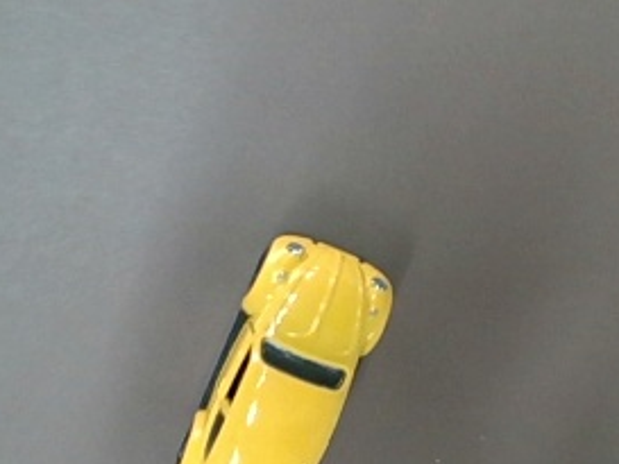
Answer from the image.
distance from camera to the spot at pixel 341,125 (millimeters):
305
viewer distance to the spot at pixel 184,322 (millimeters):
308
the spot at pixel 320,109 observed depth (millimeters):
304
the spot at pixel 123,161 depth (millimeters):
300
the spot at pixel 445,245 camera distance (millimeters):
313
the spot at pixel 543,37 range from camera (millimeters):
308
